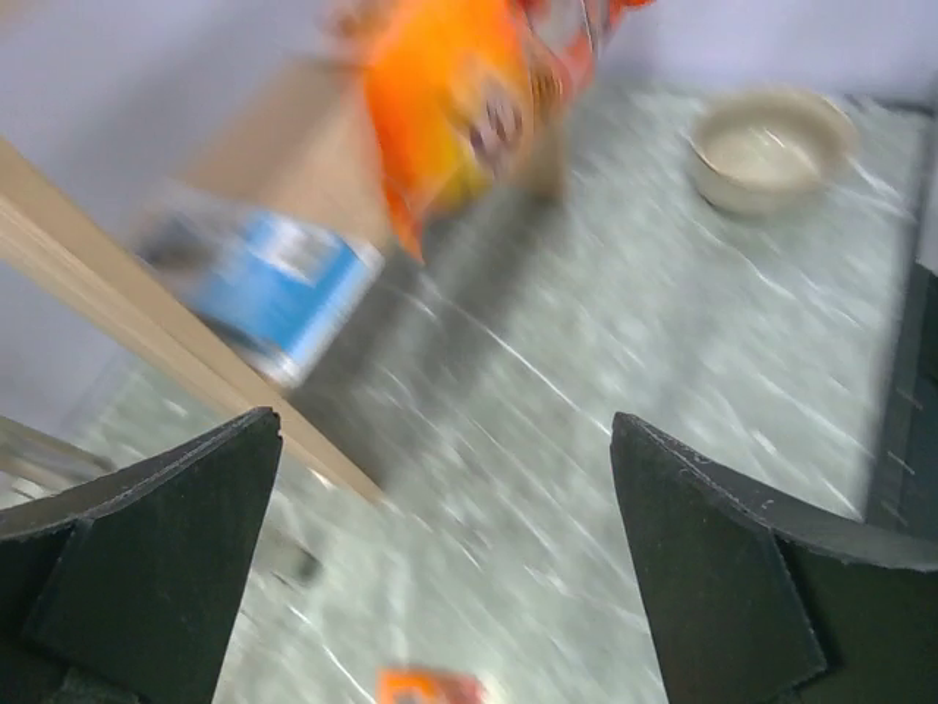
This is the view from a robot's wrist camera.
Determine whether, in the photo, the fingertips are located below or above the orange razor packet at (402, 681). above
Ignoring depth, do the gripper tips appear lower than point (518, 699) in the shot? no
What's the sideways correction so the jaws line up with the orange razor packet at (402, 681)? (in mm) 42 millimeters to the left
